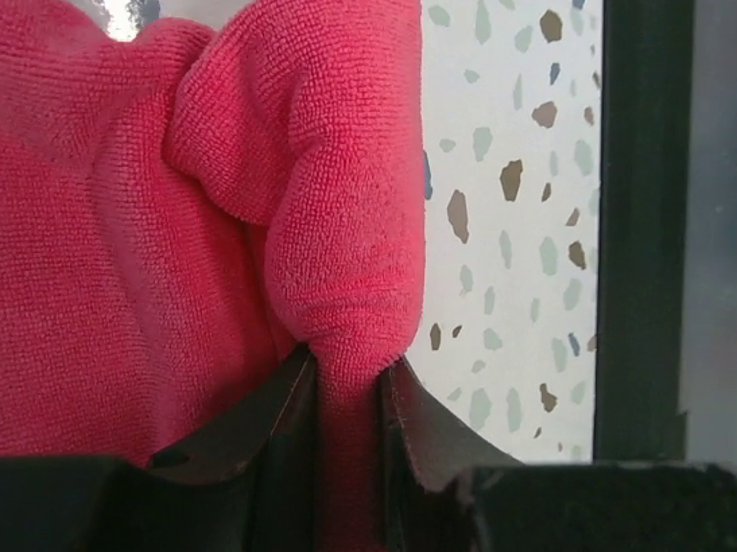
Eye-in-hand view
Give me the range from the camera to the spot at [317, 206]. [m] Round it. Use a full sentence.
The camera is separated from the spot at [317, 206] by 0.11 metres.

camera to the spot at [212, 35] distance pls
[m] Round it. Use a full sentence.
The depth of the spot at [212, 35] is 0.12 metres.

I want to know how far the spot at [446, 234] is from the camera. [m] Round it. Use a full sentence.
The spot at [446, 234] appears at a camera distance of 0.20 metres.

Say the depth of the spot at [341, 162]. [m] Round it. Use a full sentence.
From the lens, the spot at [341, 162] is about 0.11 metres away.

Give the depth of the spot at [492, 423] relative to the camera. [m] Round it. Use a full sentence.
In this image, the depth of the spot at [492, 423] is roughly 0.23 metres.

distance from camera to the spot at [689, 124] in m? Round it. Use a full sentence.
The spot at [689, 124] has a depth from the camera of 0.34 metres.

depth from camera for the spot at [361, 505]
[m] Round it. Use a full sentence.
The depth of the spot at [361, 505] is 0.12 metres.

